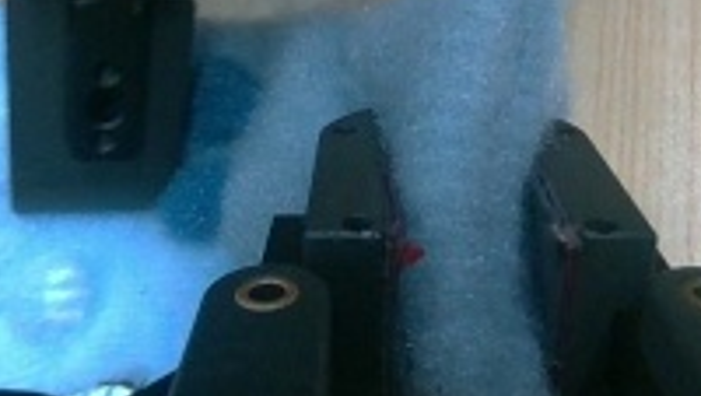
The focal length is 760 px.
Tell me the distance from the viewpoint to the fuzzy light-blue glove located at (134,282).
0.100 m.
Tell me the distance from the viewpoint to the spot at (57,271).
0.112 m.
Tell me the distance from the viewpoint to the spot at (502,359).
0.079 m.
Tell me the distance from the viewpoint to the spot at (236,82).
0.107 m.
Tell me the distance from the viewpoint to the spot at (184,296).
0.099 m.
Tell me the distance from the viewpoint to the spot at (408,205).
0.087 m.
